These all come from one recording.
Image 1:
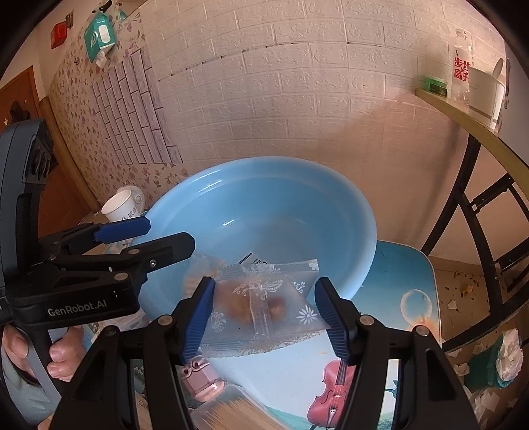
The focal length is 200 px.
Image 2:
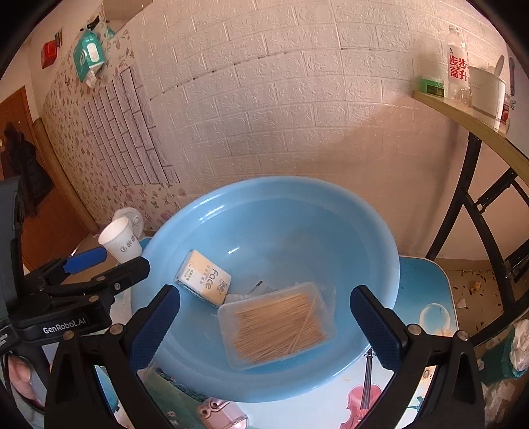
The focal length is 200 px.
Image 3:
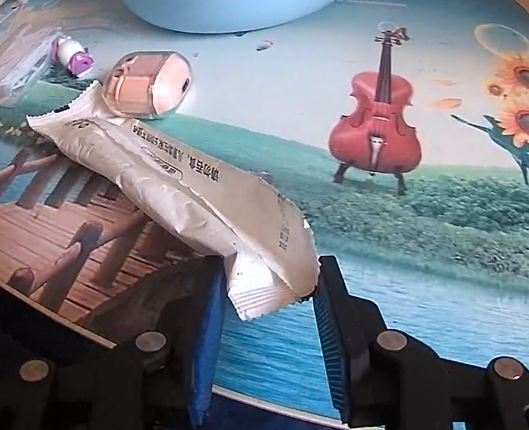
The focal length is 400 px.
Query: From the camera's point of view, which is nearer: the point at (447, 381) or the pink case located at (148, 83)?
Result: The point at (447, 381).
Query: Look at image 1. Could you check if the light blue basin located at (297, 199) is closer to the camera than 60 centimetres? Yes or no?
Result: Yes.
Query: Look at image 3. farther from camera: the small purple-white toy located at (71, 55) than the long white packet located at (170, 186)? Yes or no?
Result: Yes.
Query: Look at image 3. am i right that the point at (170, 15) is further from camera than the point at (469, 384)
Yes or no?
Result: Yes.
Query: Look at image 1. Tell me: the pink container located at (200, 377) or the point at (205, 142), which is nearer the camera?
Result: The pink container located at (200, 377).
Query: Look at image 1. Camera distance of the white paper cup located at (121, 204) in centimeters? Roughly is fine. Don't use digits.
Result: Thirty centimetres.
